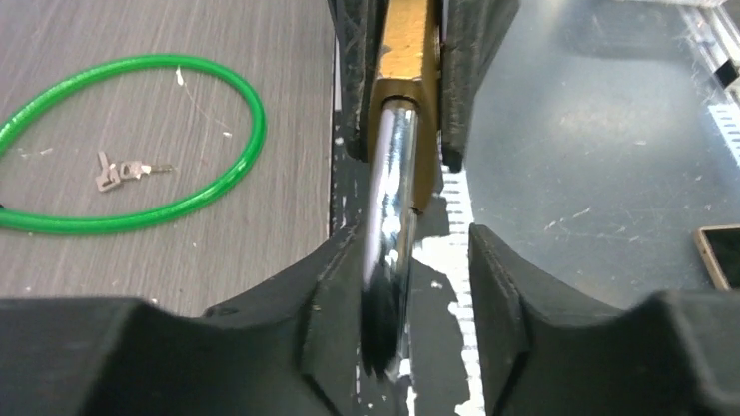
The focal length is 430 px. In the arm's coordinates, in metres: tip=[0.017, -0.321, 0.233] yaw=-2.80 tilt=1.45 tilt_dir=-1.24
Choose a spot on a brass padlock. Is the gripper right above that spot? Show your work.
Brass padlock: pixel (407, 37)
Where the gripper would land: (414, 230)
Gap right in the image ≈ -0.011 m
Gap up in the image ≈ 0.007 m
Image right, in the arm's axes = (cos(yaw), sin(yaw)) = (cos(-2.80), sin(-2.80)) = (-0.942, -0.335)
Image up, in the arm's axes = (-sin(yaw), cos(yaw)) = (0.335, -0.942)
Move = gap right · image right + gap up · image up = -0.011 · (-0.942, -0.335) + 0.007 · (0.335, -0.942) = (0.013, -0.003) m
New position = tip + move = (0.017, -0.321) + (0.013, -0.003) = (0.030, -0.324) m
Length of the move = √(0.013² + (-0.003)²) = 0.013 m
Lined up (within 0.02 m)? 0.013 < 0.02, so yes
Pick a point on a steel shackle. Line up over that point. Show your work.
Steel shackle: pixel (387, 186)
Where the gripper would land: (414, 230)
Gap right in the image ≈ -0.013 m
Gap up in the image ≈ -0.022 m, ignoring height (the point only appears above the landing spot because of the viewpoint)
Image right, in the arm's axes = (cos(yaw), sin(yaw)) = (cos(-2.80), sin(-2.80)) = (-0.942, -0.335)
Image up, in the arm's axes = (-sin(yaw), cos(yaw)) = (0.335, -0.942)
Move = gap right · image right + gap up · image up = -0.013 · (-0.942, -0.335) + (-0.022) · (0.335, -0.942) = (0.005, 0.025) m
New position = tip + move = (0.017, -0.321) + (0.005, 0.025) = (0.022, -0.296) m
Length of the move = √(0.005² + 0.025²) = 0.025 m
Lined up before moving (within 0.02 m)? 0.025 ≥ 0.02, so no
